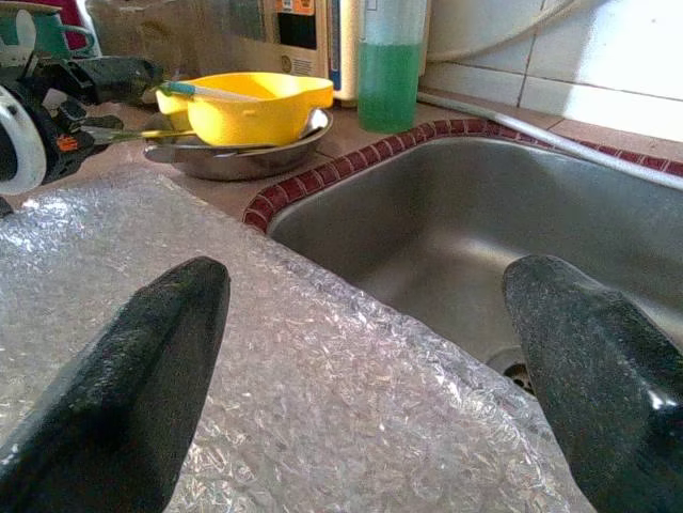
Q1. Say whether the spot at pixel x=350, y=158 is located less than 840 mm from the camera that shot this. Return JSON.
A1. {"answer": true}

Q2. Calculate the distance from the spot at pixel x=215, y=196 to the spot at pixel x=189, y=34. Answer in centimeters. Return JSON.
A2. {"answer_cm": 26.0}

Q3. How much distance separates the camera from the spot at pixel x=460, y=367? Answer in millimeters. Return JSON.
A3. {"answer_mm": 161}

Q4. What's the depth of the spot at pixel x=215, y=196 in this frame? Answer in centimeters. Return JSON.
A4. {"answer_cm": 32.0}

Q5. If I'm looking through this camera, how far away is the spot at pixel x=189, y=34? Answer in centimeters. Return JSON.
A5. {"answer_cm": 47.3}

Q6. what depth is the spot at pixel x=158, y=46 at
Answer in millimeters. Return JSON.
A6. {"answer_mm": 462}

